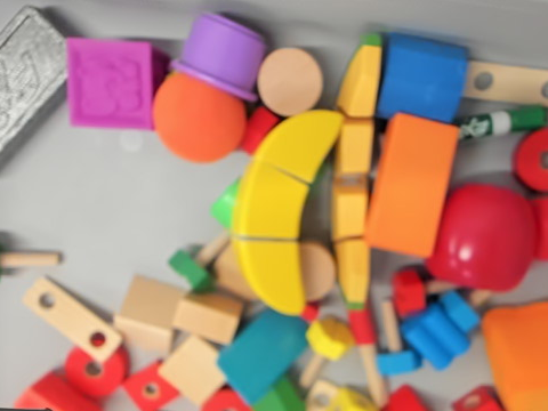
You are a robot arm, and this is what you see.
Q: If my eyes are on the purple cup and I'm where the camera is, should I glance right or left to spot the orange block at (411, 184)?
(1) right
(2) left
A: (1)
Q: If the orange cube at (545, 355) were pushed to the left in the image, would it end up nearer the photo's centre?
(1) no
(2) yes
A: (2)
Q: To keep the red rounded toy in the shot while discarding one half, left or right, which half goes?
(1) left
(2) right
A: (1)
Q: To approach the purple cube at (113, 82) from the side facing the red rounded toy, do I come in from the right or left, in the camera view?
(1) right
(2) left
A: (1)
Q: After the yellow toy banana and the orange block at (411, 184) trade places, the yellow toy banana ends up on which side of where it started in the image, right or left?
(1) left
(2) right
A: (2)
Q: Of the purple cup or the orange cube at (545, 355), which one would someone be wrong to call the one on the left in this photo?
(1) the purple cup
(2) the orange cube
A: (2)
